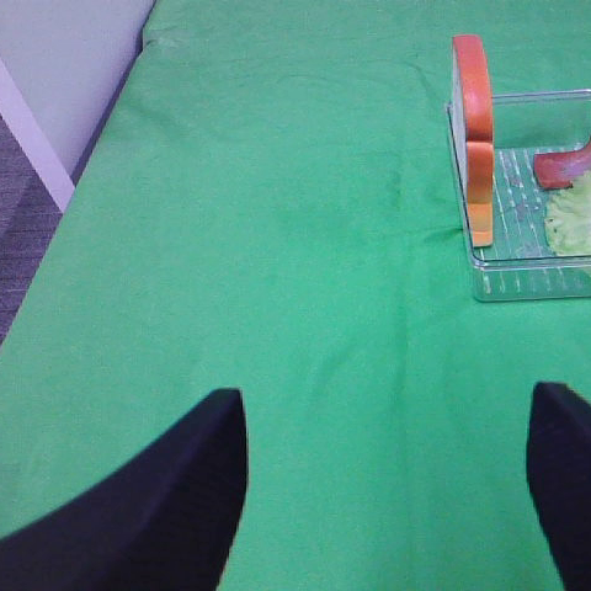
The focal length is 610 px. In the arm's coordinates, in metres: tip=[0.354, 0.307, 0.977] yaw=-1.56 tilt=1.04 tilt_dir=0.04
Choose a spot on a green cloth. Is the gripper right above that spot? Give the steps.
Green cloth: at (277, 246)
Spot straight below the gripper: below the picture
Offset right in the picture ~ -0.092 m
Offset up in the picture ~ 0.266 m
Picture right, in the arm's axes = (cos(yaw), sin(yaw)) = (cos(-1.56), sin(-1.56)) = (0.011, -1.000)
Picture up, in the arm's axes = (-sin(yaw), cos(yaw)) = (1.000, 0.011)
Move = offset right * picture right + offset up * picture up = -0.092 * (0.011, -1.000) + 0.266 * (1.000, 0.011) = (0.265, 0.095) m
New position = tip + move = (0.354, 0.307) + (0.265, 0.095) = (0.619, 0.402) m
Distance to move = sqrt(0.265**2 + 0.095**2) = 0.282 m
Lined up (within 0.02 m)? 0.282 >= 0.02, so no
